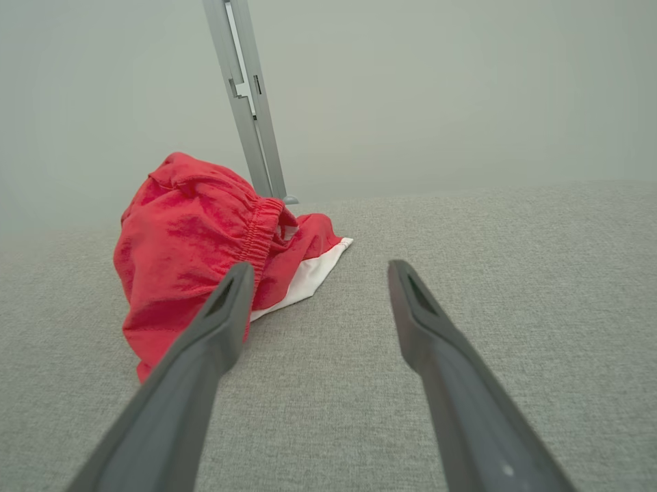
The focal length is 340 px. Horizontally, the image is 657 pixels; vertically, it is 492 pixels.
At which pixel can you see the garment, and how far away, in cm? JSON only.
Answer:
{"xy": [192, 252], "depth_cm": 19.8}

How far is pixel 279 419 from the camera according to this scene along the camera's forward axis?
0.192m

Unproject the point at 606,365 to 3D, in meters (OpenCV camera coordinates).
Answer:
(0.159, 0.068, 0.199)

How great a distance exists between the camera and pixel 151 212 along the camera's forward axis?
0.204 metres

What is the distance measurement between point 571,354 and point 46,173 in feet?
3.407

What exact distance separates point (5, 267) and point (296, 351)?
1.394 ft

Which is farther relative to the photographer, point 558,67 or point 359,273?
point 558,67

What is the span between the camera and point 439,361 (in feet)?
0.250

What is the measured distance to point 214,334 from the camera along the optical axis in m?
0.080

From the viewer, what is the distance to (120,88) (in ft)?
2.193

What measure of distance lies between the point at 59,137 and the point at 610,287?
0.987m

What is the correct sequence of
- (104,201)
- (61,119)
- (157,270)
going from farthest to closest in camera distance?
1. (104,201)
2. (61,119)
3. (157,270)

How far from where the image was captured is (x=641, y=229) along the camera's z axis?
0.308 meters

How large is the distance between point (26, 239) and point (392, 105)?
665 millimetres

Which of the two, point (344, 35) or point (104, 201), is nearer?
point (344, 35)

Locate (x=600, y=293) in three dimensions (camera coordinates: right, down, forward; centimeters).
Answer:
(19.1, 3.4, 24.6)

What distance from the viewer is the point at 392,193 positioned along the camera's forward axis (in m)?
0.765

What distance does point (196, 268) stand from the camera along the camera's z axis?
197mm
